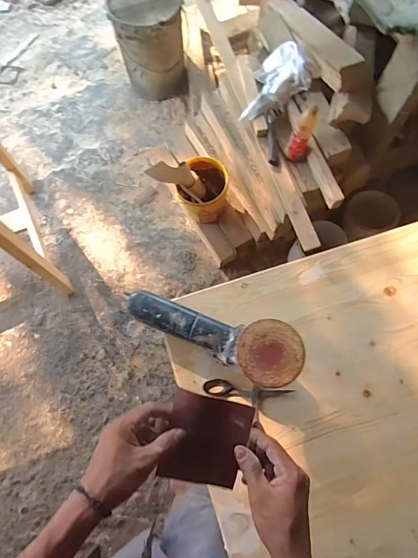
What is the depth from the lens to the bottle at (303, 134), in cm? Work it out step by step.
Opposite edges: (312, 105), (293, 162)
True span across the line of sight ≈ 17.6 cm
Apparent span = √((312 − 293)² + (162 − 105)²) = 60 px
Focal length ≈ 370 px
Depth = focal length × true span / apparent span = 370 × 17.6 / 60 = 108.5 cm
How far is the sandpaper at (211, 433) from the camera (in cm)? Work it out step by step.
Opposite edges: (215, 398), (195, 483)
True span across the line of sight ≈ 10.9 cm
Apparent span = √((215 − 195)² + (483 − 398)²) = 87 px
Depth = focal length × true span / apparent span = 370 × 10.9 / 87 = 46.4 cm
